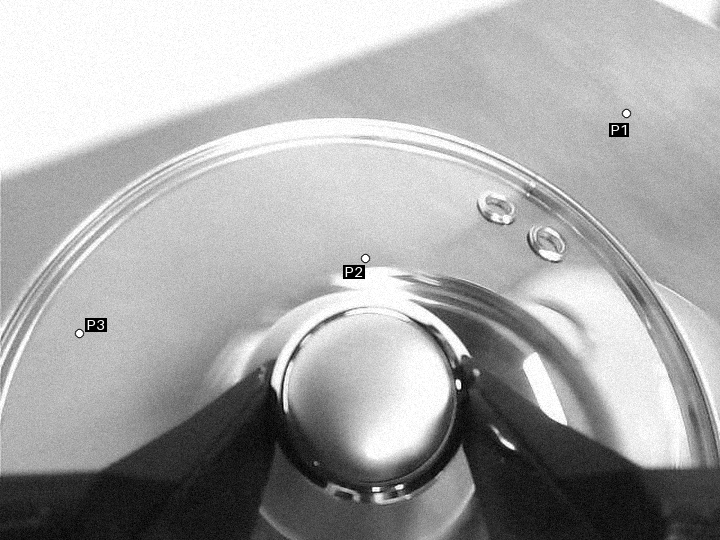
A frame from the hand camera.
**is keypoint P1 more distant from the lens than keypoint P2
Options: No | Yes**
Yes

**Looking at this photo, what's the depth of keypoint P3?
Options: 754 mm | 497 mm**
497 mm

